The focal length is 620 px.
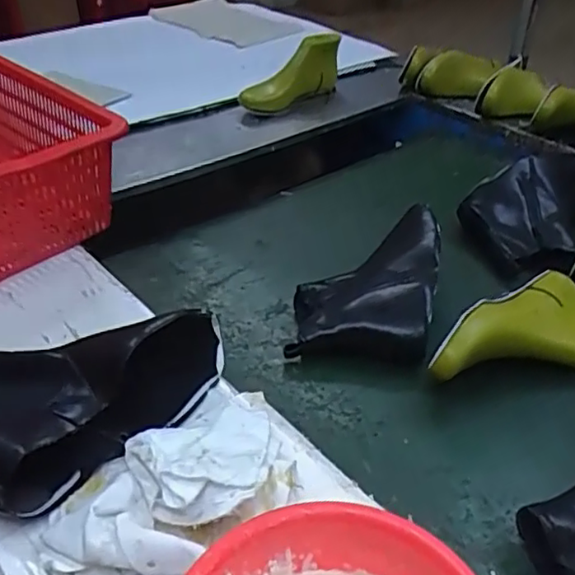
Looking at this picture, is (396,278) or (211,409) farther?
(396,278)

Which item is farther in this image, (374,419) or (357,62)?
(357,62)

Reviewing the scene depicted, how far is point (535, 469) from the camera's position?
52.8cm

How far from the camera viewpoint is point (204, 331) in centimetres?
56.9

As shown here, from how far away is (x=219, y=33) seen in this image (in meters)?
1.38

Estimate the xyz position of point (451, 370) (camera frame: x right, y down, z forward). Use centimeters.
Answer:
(16.0, 8.0, 59.5)

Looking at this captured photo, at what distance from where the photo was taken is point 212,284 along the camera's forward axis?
0.77 metres

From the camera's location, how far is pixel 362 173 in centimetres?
103.5

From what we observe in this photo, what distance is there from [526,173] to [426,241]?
234 mm

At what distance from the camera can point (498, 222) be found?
827 mm

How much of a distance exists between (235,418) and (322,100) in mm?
852

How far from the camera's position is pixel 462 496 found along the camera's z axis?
52.5 cm

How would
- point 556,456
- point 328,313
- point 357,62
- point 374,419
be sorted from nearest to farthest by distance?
point 556,456
point 374,419
point 328,313
point 357,62

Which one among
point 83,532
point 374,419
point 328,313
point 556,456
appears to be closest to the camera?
point 83,532

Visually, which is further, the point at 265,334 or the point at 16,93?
the point at 16,93

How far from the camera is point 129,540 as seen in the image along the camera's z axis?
429 mm

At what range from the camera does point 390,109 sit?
121.8 centimetres

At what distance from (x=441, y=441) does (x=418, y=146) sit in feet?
2.37

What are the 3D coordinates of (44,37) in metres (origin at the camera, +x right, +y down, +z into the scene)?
(-0.558, -0.573, 1.445)

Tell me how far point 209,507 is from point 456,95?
104.8 cm

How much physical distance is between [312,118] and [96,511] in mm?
853

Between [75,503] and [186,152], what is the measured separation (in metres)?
0.68

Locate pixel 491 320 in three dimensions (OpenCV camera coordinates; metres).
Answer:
(0.200, 0.032, 0.601)
